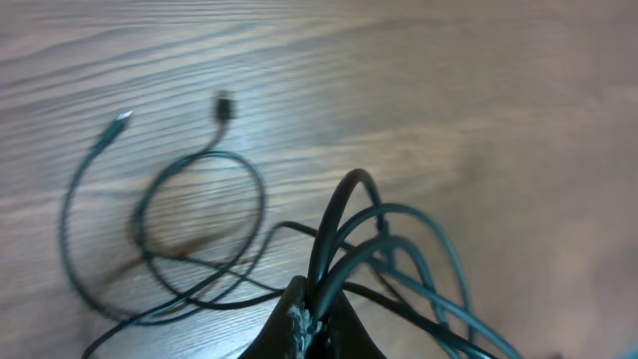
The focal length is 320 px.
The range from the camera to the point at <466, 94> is 39 centimetres.
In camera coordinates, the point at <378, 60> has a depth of 35 centimetres.
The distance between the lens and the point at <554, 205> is 46 centimetres.
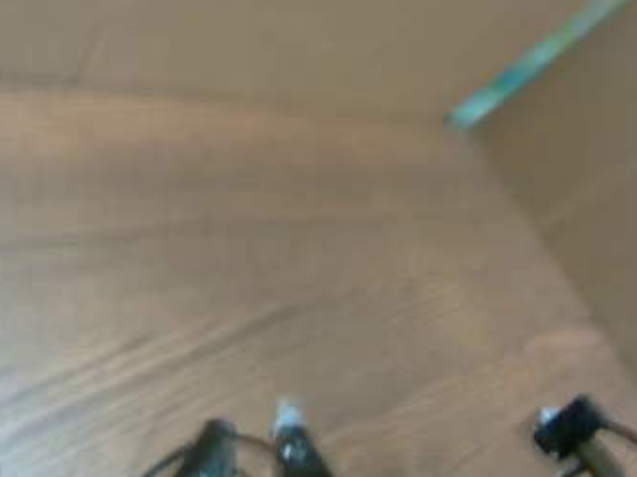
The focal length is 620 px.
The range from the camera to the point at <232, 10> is 58 centimetres.
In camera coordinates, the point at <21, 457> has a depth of 36 centimetres.
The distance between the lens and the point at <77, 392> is 40 centimetres.
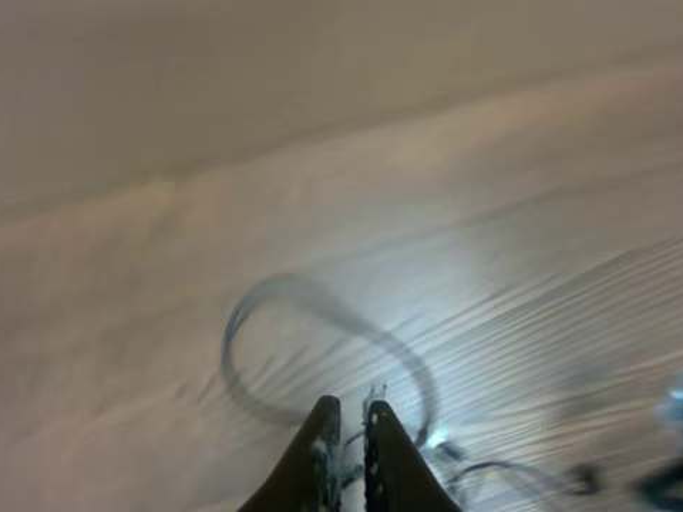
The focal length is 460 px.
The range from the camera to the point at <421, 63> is 53 centimetres.
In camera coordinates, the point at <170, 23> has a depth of 40 centimetres.
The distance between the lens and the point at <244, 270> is 53 centimetres.
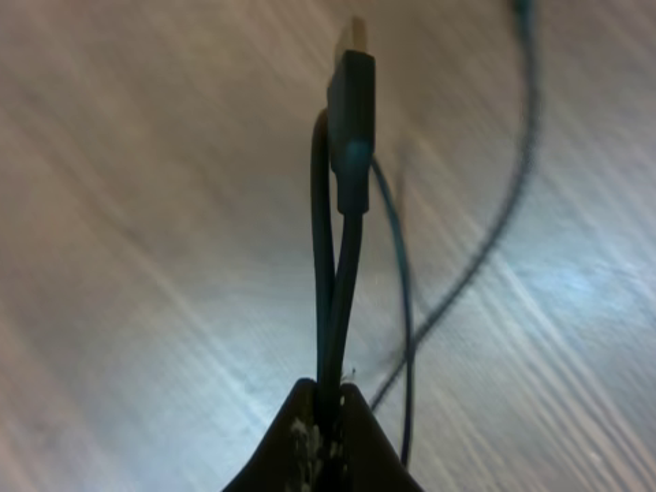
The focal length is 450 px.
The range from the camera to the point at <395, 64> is 22 centimetres.
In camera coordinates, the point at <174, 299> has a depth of 27 centimetres.
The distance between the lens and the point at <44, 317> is 30 centimetres.
